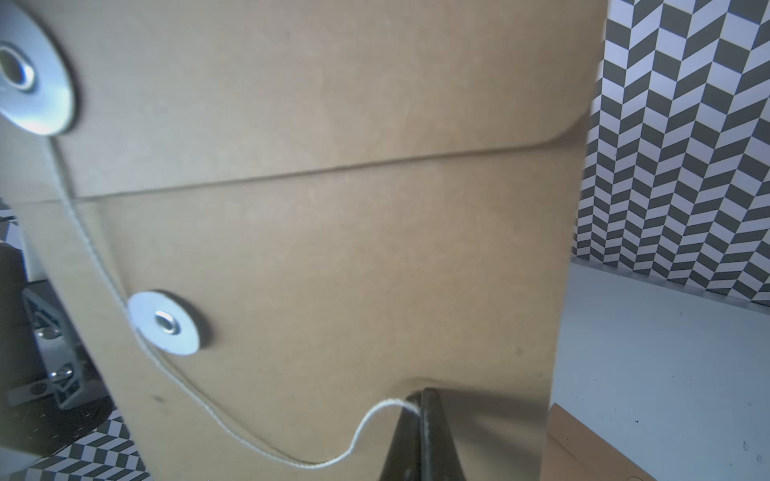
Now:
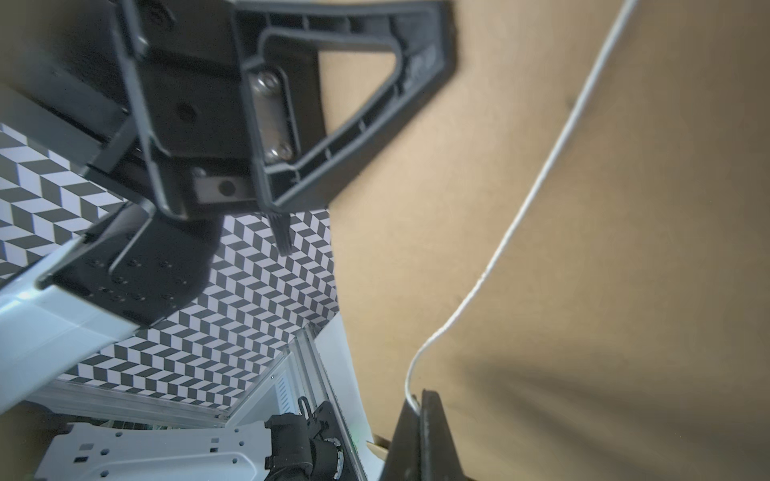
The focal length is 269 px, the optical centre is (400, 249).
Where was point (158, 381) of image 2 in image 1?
out of view
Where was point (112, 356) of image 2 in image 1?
out of view
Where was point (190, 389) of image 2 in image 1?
out of view
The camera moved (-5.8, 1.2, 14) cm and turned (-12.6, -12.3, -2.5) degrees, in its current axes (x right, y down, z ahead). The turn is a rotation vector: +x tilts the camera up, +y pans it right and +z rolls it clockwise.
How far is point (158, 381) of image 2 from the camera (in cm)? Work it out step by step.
Same point in image 1: out of view, so can't triangulate
Depth ≈ 53.7 cm
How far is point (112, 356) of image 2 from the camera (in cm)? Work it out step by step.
Same point in image 1: out of view, so can't triangulate
Depth ≈ 47.6 cm
